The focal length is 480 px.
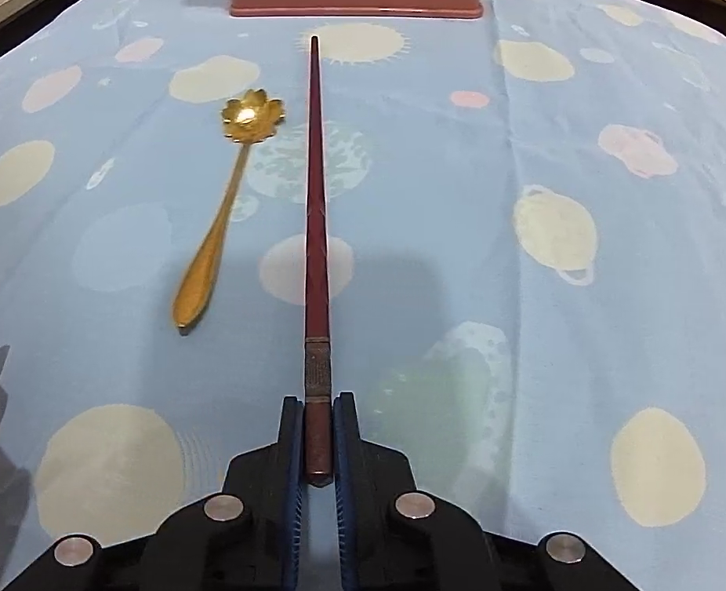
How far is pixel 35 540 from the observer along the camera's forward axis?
10.2 centimetres

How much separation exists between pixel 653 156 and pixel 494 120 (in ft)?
0.268

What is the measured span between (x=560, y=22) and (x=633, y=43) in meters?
0.059

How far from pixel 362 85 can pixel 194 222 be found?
0.376ft

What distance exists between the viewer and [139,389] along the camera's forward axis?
133 millimetres

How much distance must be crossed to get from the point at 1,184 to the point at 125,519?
0.192m

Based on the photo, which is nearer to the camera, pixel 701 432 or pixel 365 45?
pixel 701 432

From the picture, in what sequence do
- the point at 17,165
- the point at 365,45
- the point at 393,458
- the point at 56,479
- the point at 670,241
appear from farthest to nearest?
the point at 365,45, the point at 17,165, the point at 670,241, the point at 56,479, the point at 393,458

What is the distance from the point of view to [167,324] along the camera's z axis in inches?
5.75

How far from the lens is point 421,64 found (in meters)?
0.244

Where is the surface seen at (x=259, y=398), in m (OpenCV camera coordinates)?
(-0.029, 0.029, 0.131)

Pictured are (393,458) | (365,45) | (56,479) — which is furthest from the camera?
(365,45)

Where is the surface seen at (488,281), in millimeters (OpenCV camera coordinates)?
(40, -4, 154)

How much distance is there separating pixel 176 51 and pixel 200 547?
29.3 centimetres

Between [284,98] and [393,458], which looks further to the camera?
[284,98]

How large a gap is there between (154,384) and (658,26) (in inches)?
17.83

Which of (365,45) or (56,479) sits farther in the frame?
(365,45)

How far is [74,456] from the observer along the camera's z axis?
0.389ft

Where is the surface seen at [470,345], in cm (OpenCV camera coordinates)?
(3.2, 1.5, 14.0)

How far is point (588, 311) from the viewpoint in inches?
5.74

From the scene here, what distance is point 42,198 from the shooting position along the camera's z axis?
0.186 metres

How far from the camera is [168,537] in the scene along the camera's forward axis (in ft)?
0.212

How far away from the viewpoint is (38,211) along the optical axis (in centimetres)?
18.2
